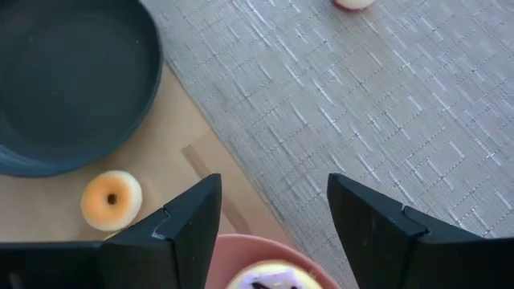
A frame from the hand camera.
For alignment with the black plate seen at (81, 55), how should the TCP move across and up or down in its own frame, in cm?
left: 18.1, then up: 4.8

For alignment with the tiny orange donut seen at (111, 201), how should the TCP move across and up or down in its own frame, in cm?
left: 13.3, then down: 6.7

Robot, how far are your fingertips from the yellow donut seen at (271, 274), in cm? Digits only.
10.6

How far does the arm still need to advance before the fingertips are even with the black plate, in cm? Digits only.
17.1

